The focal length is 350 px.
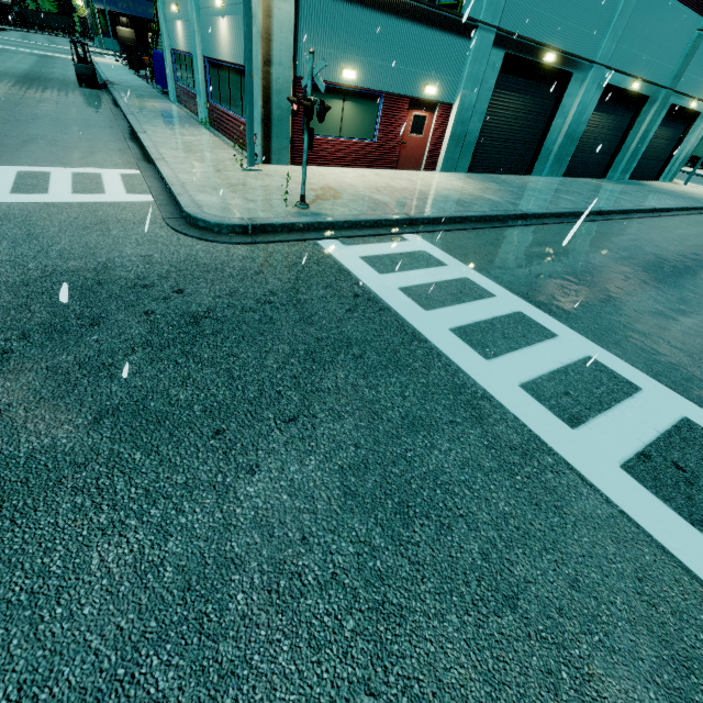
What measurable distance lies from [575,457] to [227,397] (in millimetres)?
3911

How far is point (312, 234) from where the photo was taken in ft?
25.8

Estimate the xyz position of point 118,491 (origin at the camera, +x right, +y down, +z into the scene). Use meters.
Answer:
(-1.92, 1.15, 2.89)

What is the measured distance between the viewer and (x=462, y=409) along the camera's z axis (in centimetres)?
426

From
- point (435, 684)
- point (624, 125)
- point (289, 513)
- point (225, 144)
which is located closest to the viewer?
point (435, 684)

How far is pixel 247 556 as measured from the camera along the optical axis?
2654 mm

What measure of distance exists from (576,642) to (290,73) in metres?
13.6

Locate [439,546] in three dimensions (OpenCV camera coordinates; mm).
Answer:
(736, 1623, 2926)

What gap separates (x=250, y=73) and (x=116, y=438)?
10.3 meters

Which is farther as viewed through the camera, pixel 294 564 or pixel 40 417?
pixel 40 417

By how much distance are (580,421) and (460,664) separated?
127 inches

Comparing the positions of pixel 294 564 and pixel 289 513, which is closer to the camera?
pixel 294 564

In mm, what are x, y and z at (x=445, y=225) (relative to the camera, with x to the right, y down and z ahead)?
(2651, -3550, 9922)

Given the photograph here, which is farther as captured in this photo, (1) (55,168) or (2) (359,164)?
(2) (359,164)

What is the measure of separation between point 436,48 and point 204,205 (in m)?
10.9

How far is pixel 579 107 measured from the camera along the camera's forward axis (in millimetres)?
17516

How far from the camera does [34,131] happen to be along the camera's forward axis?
38.2 feet

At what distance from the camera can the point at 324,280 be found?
20.9 ft

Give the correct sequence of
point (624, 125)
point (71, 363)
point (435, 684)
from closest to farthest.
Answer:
point (435, 684) → point (71, 363) → point (624, 125)

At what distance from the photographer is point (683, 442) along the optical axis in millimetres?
4391

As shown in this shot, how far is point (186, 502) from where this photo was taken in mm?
2898

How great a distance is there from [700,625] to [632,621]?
576 mm

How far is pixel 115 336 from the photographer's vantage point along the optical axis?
436 cm
